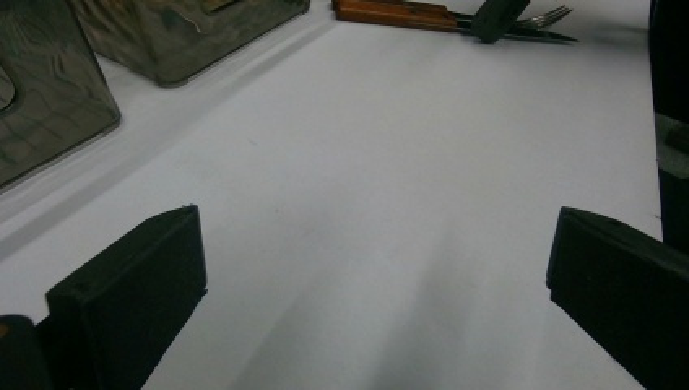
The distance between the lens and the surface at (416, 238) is 6 inches.
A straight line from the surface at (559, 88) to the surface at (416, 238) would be 7 inches long.
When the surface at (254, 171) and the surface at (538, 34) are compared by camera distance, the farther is the surface at (538, 34).
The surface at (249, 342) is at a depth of 5 inches.
